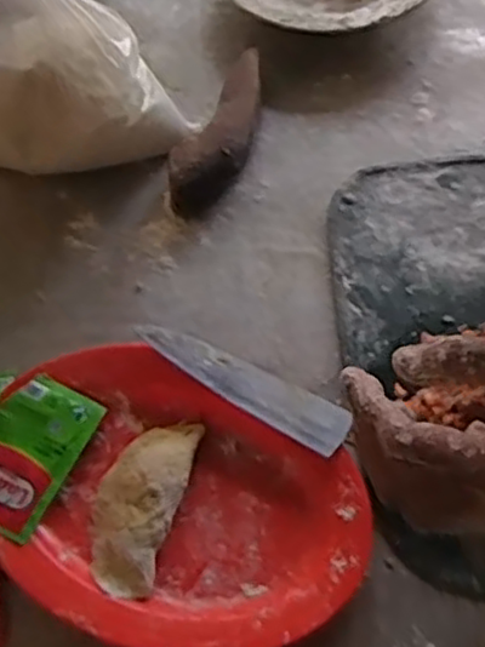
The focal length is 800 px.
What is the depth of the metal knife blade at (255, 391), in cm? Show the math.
Endpoints: (136, 325), (345, 442)
Physical span ≈ 14.4 cm
Span in the image = √((345 - 136)² + (442 - 325)²) = 240 px
Distance from the camera = focal length · physical span / span in the image = 800 · 14.4 / 240 = 48.0 cm
